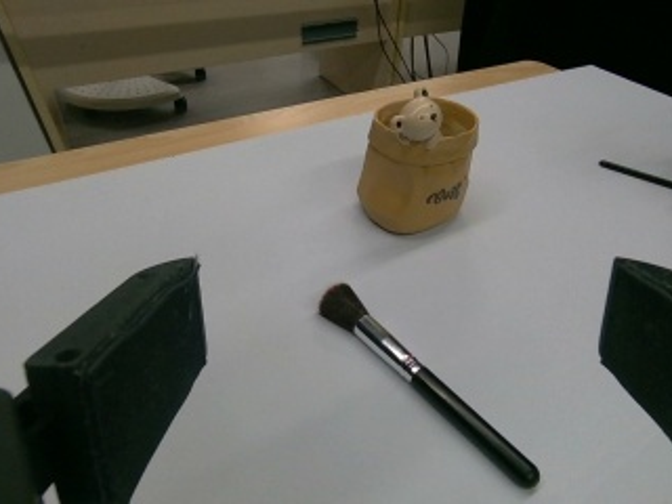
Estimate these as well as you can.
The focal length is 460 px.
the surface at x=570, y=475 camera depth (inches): 8.2
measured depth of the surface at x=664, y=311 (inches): 3.0
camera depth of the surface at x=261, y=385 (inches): 9.7
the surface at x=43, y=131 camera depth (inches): 50.7
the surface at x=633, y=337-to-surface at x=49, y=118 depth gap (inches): 47.5
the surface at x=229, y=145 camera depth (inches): 17.4
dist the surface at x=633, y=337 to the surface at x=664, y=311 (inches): 0.4
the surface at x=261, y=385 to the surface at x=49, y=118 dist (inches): 53.6
